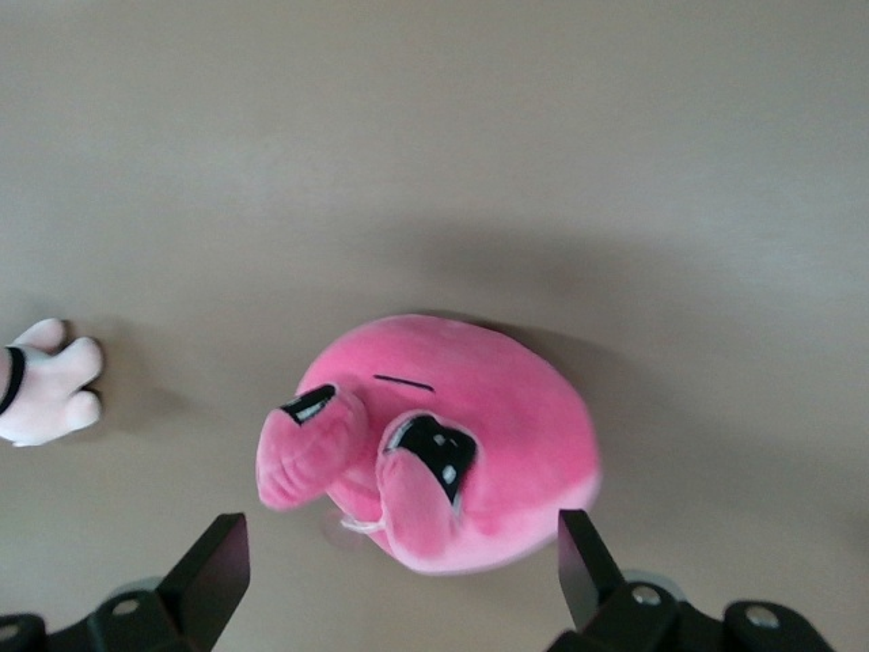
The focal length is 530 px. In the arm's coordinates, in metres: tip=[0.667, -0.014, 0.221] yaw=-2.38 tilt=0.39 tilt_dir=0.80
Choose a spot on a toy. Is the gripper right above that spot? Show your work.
Toy: pixel (451, 444)
Going straight down, the gripper lands at: (472, 447)
Offset right in the image: about -0.007 m
Offset up in the image: about 0.003 m
Image right, in the arm's axes = (cos(yaw), sin(yaw)) = (cos(-2.38), sin(-2.38)) = (-0.724, -0.690)
Image up, in the arm's axes = (-sin(yaw), cos(yaw)) = (0.690, -0.724)
Move = offset right * image right + offset up * image up = -0.007 * (-0.724, -0.690) + 0.003 * (0.690, -0.724) = (0.007, 0.003) m
Target = tip + move = (0.667, -0.014) + (0.007, 0.003) = (0.674, -0.011) m
Length of the move = sqrt(0.007^2 + 0.003^2) = 0.008 m
Lined up (within 0.02 m)? 0.008 < 0.02, so yes
